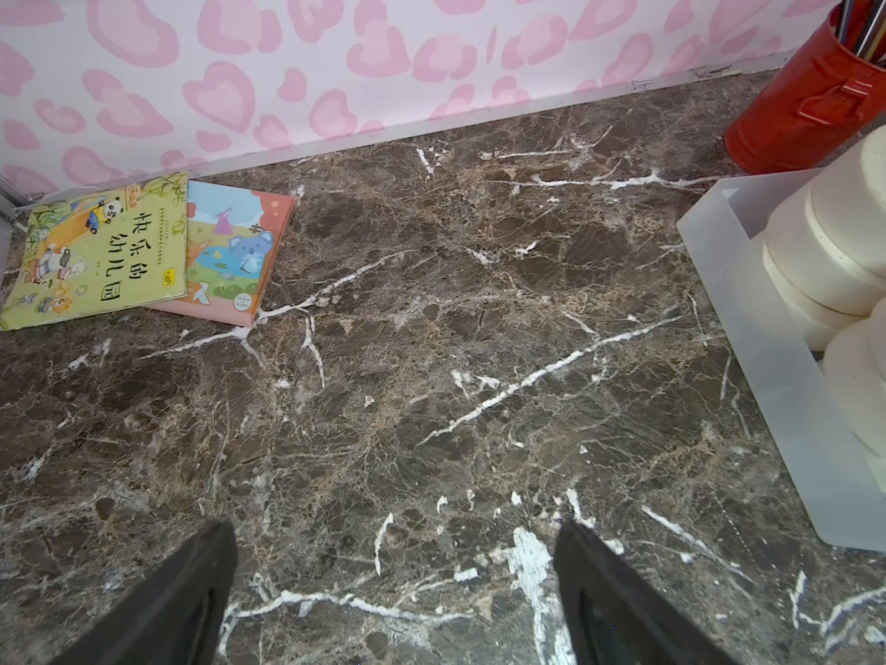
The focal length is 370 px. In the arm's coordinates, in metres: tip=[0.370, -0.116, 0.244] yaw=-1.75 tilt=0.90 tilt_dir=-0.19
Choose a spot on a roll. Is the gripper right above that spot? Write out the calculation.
Roll: pixel (813, 261)
Where the gripper would land: (394, 522)
Error right in the picture ~ 0.336 m
Error up in the picture ~ 0.175 m
Picture right, in the arm's axes = (cos(yaw), sin(yaw)) = (cos(-1.75), sin(-1.75)) = (-0.178, -0.984)
Picture up, in the arm's axes = (-sin(yaw), cos(yaw)) = (0.984, -0.178)
Move = error right * picture right + error up * picture up = 0.336 * (-0.178, -0.984) + 0.175 * (0.984, -0.178) = (0.112, -0.362) m
Goal = tip + move = (0.370, -0.116) + (0.112, -0.362) = (0.482, -0.478) m
Length of the move = sqrt(0.112**2 + (-0.362)**2) = 0.379 m
Lined up (within 0.02 m)? 0.379 >= 0.02, so no
